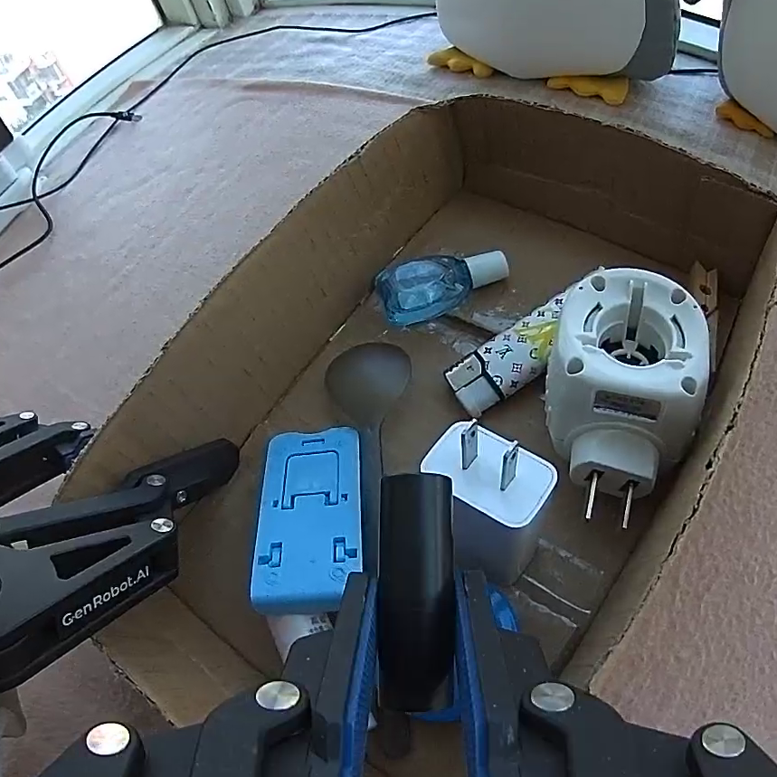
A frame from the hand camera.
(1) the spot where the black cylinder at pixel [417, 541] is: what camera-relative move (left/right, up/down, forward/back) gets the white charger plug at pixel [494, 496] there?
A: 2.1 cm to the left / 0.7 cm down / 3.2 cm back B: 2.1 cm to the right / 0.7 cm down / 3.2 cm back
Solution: A
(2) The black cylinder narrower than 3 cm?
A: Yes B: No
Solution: A
